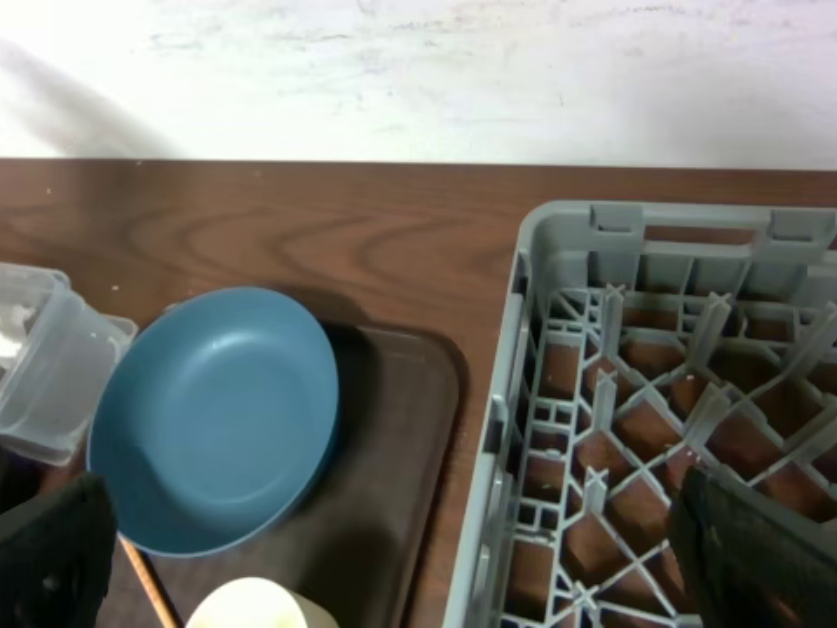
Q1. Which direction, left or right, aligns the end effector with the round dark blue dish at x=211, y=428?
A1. left

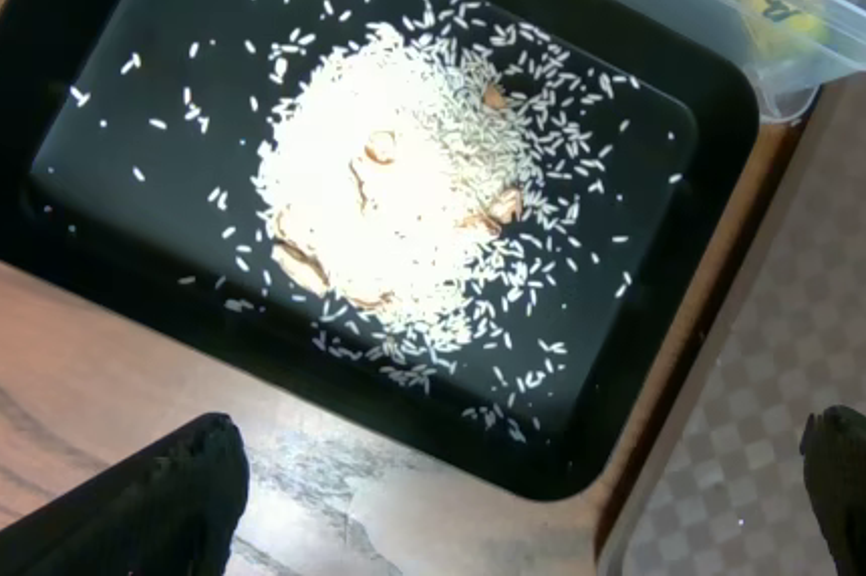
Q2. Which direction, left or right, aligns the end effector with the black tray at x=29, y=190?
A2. left

